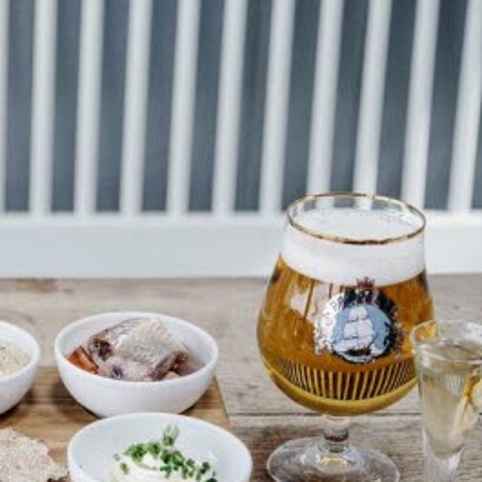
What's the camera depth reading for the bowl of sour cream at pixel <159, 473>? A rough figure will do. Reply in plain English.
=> It's roughly 1.2 metres from the lens.
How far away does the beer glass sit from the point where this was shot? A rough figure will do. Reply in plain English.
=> Roughly 1.3 metres.
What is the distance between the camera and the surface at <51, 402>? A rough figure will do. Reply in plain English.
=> 1.4 metres.
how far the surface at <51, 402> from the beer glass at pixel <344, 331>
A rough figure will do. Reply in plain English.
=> It comes to 0.2 metres.
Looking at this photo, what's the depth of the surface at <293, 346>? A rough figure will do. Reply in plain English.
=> 1.3 metres.
